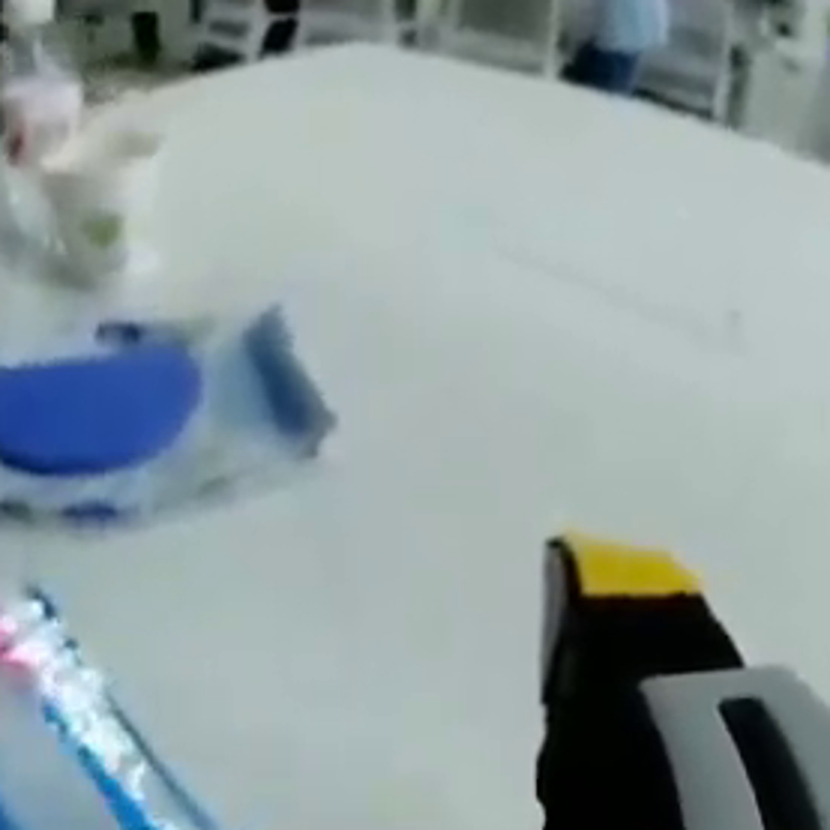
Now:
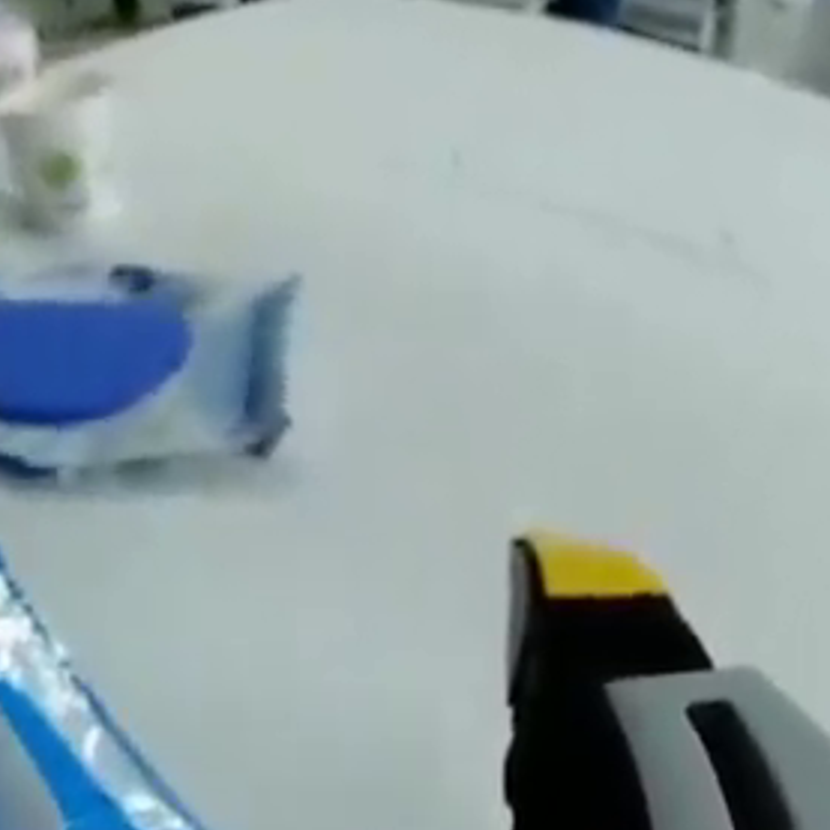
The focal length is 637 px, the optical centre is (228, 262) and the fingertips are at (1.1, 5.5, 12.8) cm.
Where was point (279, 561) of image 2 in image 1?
[303, 602]
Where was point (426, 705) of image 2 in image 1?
[454, 739]
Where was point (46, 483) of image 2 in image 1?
[88, 530]
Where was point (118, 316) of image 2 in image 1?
[146, 368]
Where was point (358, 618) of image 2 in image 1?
[377, 655]
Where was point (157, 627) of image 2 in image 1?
[195, 667]
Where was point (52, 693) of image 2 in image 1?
[97, 730]
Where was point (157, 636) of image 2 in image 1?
[195, 675]
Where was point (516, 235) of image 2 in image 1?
[531, 306]
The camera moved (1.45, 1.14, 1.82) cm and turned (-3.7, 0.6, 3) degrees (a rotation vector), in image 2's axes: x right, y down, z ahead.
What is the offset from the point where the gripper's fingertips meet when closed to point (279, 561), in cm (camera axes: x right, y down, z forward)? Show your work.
Same point in image 1: (303, 602)
Lens distortion: too large to triangulate
Depth ≈ 18.7 cm
Right of the camera ≈ 1.6 cm
Down from the camera ≈ 9.5 cm
Offset = (right, down, depth) - fingertips = (1.6, 9.5, 18.7) - (1.1, 5.5, 12.8) = (0.5, 4.0, 5.9) cm
Is that point where the fingertips would close? no
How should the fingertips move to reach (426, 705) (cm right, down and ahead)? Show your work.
Same point in image 1: (454, 739)
Lens distortion: too large to triangulate
Depth ≈ 13.9 cm
Right of the camera ≈ 5.5 cm
Down from the camera ≈ 12.3 cm
Offset = (right, down, depth) - fingertips = (5.5, 12.3, 13.9) - (1.1, 5.5, 12.8) = (4.4, 6.8, 1.1) cm
Is that point where the fingertips would close? no
